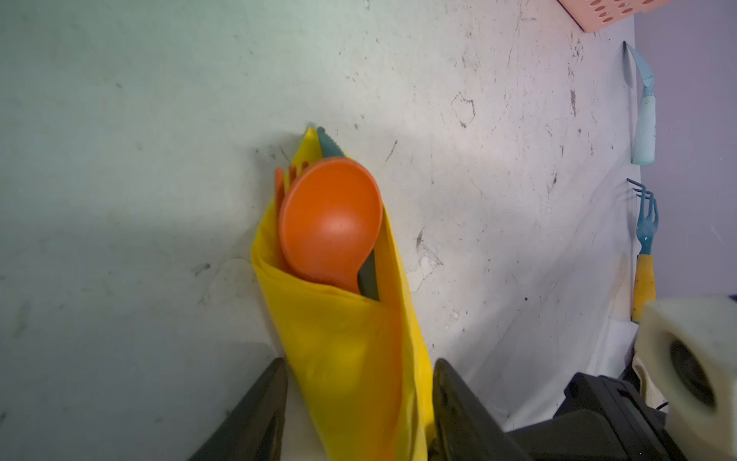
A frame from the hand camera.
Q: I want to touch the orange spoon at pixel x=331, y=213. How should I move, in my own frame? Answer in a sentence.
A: Getting the fingertips onto the orange spoon at pixel x=331, y=213 requires moving 0.010m left, 0.051m up and 0.022m forward.
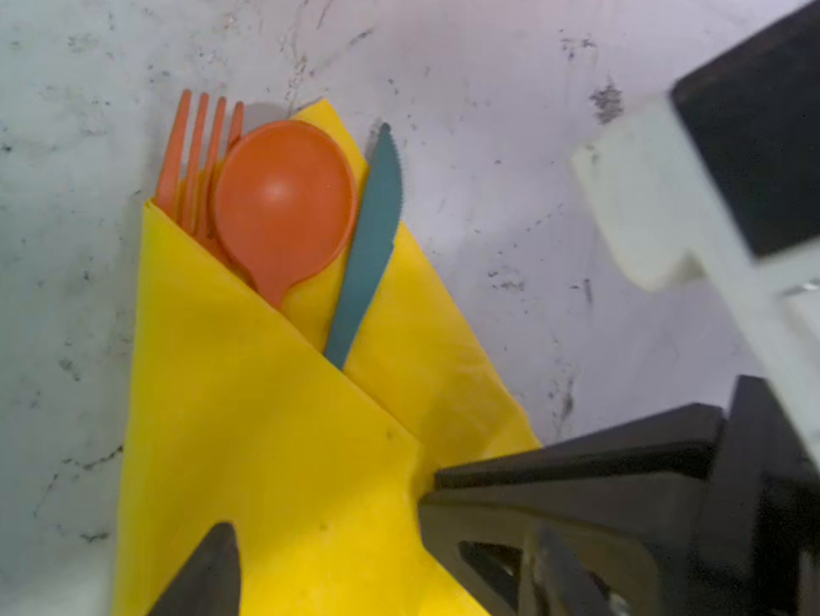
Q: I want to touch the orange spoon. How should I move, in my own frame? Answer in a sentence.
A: Getting the fingertips onto the orange spoon requires moving 0.028m left, 0.023m up and 0.096m forward.
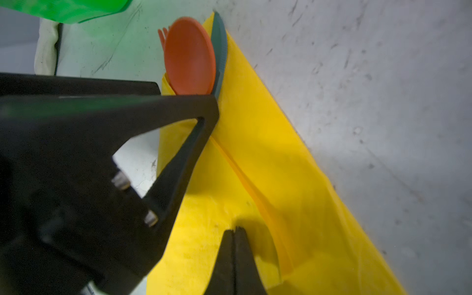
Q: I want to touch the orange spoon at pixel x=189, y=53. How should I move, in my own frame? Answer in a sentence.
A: Getting the fingertips onto the orange spoon at pixel x=189, y=53 requires moving 0.025m left, 0.088m up and 0.052m forward.
